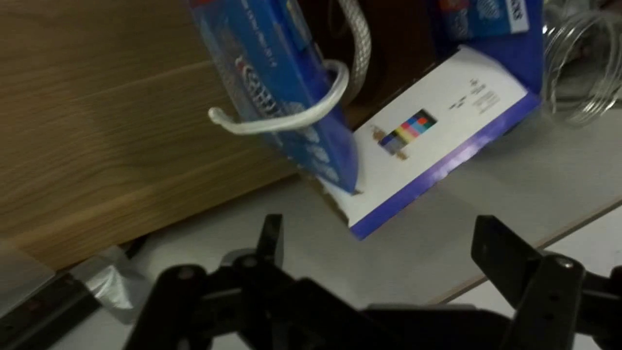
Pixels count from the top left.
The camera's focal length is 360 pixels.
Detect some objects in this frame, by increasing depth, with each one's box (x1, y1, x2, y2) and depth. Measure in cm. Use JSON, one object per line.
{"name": "white rope", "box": [208, 60, 349, 135], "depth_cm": 17.1}
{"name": "blue snack package", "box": [189, 0, 358, 193], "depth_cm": 17.4}
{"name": "blue snack package", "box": [427, 0, 544, 94], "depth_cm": 23.7}
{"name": "blue cardboard box", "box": [321, 46, 540, 239], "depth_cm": 24.4}
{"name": "clear jar", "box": [543, 1, 622, 127], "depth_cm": 44.7}

